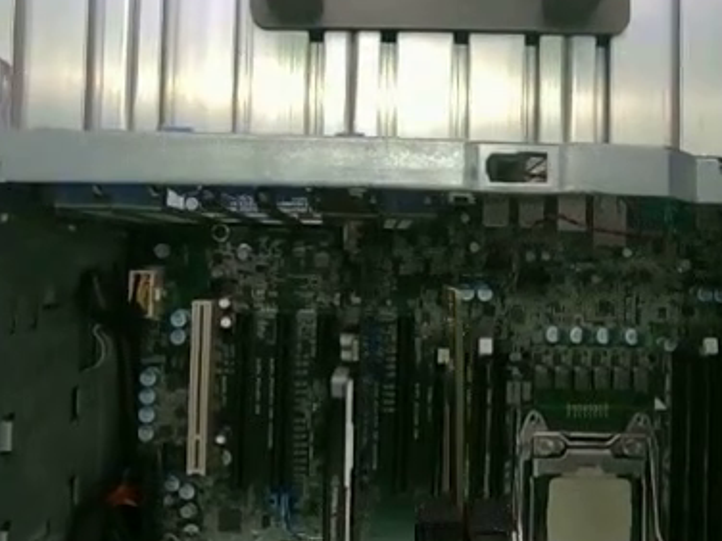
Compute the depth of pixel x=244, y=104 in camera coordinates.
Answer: 0.414 m
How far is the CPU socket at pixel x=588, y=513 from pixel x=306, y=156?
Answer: 0.251 m
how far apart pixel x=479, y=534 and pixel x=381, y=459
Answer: 0.259 m
